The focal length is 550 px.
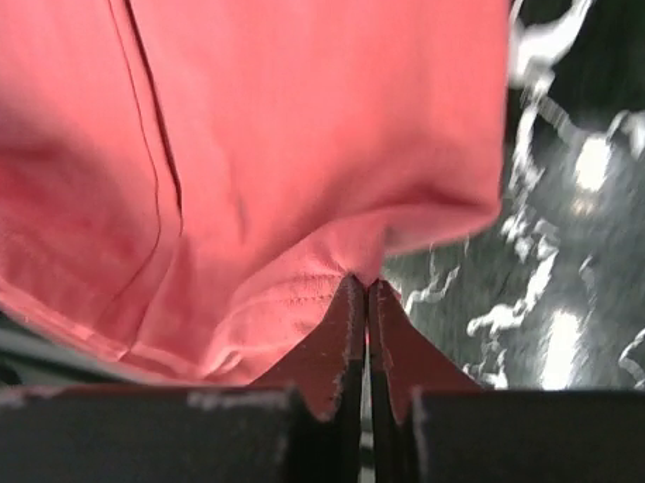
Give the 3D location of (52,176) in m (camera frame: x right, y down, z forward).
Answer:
(-0.114, -0.028, 0.244)

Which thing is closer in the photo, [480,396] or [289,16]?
[480,396]

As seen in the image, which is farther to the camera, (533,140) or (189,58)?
(189,58)

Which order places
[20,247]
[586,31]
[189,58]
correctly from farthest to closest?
1. [20,247]
2. [189,58]
3. [586,31]

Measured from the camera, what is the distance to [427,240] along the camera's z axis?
17.7cm

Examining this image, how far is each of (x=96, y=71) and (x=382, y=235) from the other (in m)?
0.130

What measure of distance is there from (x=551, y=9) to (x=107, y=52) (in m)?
0.156

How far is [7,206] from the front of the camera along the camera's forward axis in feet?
0.758

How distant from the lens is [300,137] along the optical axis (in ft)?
0.635

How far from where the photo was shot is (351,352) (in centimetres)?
9.6

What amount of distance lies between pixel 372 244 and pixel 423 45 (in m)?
0.061

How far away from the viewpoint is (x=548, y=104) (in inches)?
6.19

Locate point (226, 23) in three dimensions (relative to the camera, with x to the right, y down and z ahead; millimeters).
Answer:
(-31, -72, 181)

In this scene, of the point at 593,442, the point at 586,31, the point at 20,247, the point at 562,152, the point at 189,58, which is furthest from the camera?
the point at 20,247

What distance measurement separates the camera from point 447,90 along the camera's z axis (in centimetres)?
16.2

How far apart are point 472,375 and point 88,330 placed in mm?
155

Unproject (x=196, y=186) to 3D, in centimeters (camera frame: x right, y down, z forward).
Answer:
(-4.9, -2.2, 22.3)

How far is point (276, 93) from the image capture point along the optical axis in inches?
7.42

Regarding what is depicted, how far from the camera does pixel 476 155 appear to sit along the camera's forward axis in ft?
0.549

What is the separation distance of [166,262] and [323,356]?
0.546ft

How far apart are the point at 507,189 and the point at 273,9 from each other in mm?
95

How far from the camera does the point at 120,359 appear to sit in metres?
0.228
